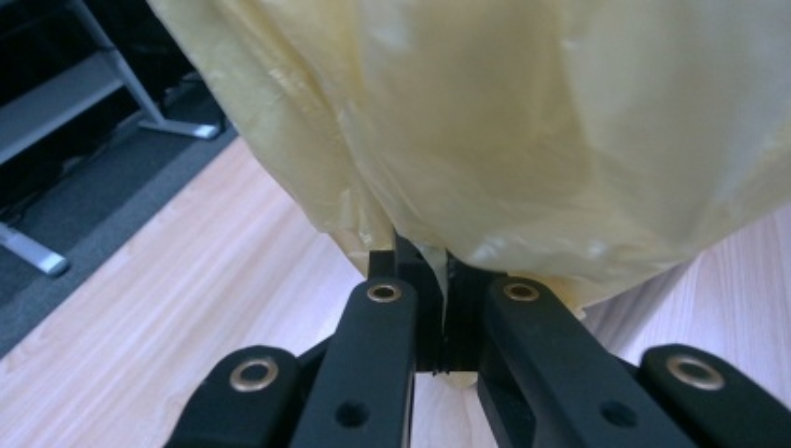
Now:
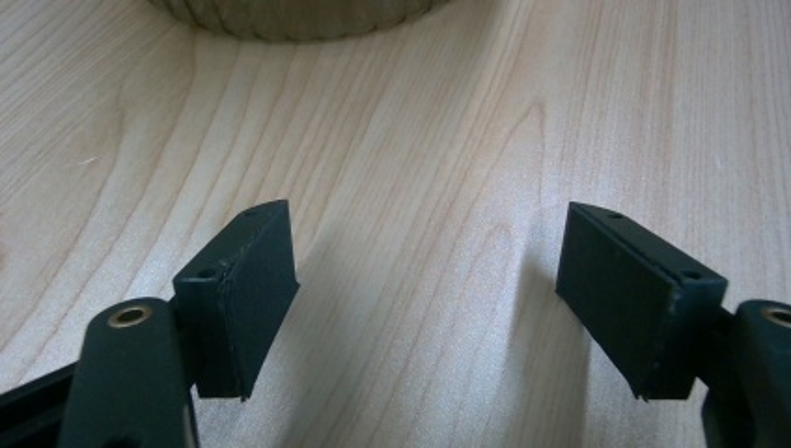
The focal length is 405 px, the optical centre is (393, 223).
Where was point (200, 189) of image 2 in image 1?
out of view
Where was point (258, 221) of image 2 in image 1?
out of view
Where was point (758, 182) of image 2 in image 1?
out of view
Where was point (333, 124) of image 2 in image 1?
out of view
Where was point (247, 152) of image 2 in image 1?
out of view
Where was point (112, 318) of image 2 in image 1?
on the gripper
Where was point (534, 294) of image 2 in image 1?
out of view
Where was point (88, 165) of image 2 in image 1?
out of view
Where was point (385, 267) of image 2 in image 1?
out of view
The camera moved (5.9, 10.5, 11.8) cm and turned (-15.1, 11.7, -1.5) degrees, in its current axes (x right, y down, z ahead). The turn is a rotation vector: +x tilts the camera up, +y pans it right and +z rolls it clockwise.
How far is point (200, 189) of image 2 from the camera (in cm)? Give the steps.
In image 1: out of view, so can't triangulate
Depth by eye ≈ 11.7 cm
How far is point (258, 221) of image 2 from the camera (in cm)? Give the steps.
In image 1: out of view, so can't triangulate
Depth by eye ≈ 8.1 cm
